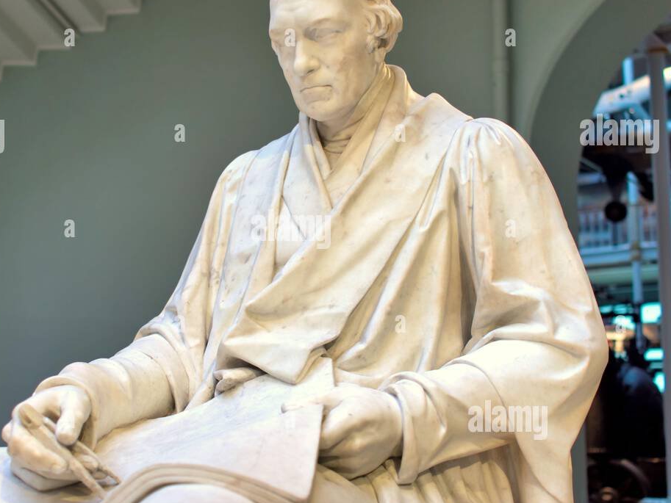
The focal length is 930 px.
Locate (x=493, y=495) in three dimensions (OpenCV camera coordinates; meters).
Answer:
(0.38, 0.59, 2.24)

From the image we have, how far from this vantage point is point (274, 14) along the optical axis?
8.11ft

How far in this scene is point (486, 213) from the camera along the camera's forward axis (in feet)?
7.87

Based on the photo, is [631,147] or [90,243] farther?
[631,147]

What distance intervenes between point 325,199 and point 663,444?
10180 mm

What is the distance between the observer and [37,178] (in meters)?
6.21

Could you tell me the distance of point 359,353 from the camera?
2.34 metres

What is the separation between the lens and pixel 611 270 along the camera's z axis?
61.7 ft

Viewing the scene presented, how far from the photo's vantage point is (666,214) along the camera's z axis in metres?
7.75

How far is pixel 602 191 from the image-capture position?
68.1ft

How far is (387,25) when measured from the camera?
8.46 ft

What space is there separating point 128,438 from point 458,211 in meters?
1.04

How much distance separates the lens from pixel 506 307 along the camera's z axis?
2295 millimetres

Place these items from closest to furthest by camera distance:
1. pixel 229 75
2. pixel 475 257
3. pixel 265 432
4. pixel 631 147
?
pixel 265 432, pixel 475 257, pixel 229 75, pixel 631 147

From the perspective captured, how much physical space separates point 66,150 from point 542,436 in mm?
4779

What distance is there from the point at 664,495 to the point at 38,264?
770 cm

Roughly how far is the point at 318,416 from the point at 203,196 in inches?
162

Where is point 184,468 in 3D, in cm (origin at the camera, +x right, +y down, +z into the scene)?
(-28, 40, 169)

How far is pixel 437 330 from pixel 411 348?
0.08 meters

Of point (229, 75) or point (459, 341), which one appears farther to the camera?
point (229, 75)

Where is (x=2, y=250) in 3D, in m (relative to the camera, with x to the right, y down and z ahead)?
(-2.25, -0.01, 6.18)

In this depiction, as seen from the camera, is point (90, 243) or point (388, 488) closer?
point (388, 488)

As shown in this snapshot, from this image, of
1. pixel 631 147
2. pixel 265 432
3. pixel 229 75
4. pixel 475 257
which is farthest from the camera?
pixel 631 147
